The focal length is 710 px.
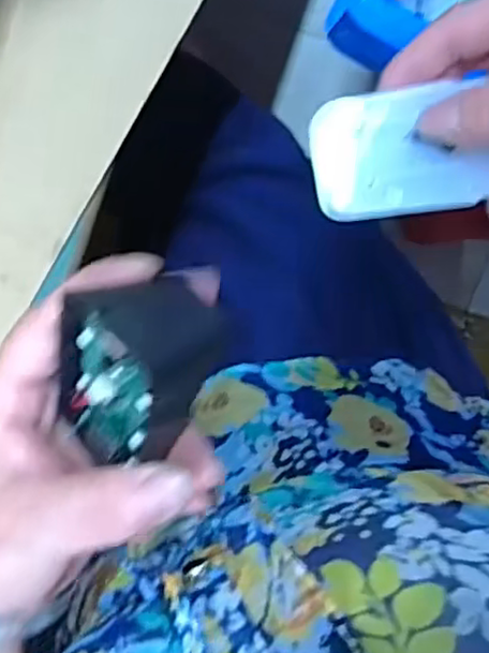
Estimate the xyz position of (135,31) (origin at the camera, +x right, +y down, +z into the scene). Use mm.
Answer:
(-42, -116, 267)

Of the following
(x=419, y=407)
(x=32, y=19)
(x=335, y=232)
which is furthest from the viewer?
(x=335, y=232)

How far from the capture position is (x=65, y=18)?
266 mm

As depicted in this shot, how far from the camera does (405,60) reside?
0.26 metres

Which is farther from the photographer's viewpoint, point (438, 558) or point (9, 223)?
point (9, 223)

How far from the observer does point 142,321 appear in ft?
0.65

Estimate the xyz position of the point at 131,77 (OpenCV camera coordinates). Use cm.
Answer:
(-4.5, -9.9, 27.1)

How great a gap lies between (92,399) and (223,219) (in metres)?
0.27

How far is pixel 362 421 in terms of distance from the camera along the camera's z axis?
36.8 cm

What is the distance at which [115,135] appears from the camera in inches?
10.93

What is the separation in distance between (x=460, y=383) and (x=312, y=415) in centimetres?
13.3

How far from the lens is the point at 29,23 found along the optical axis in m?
0.27

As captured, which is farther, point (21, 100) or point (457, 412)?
point (457, 412)

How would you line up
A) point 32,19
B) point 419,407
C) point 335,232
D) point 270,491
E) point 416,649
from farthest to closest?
1. point 335,232
2. point 419,407
3. point 270,491
4. point 32,19
5. point 416,649

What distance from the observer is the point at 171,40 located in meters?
0.27

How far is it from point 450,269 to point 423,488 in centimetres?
79.8

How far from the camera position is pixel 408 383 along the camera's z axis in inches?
16.16

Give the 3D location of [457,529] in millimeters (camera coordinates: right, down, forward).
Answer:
(69, 66, 250)

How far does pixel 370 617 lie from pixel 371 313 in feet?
0.78

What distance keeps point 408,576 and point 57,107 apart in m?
0.21

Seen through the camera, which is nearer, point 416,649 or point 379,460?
point 416,649

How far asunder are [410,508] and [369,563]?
28 millimetres

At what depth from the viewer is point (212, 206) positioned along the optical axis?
0.48 m
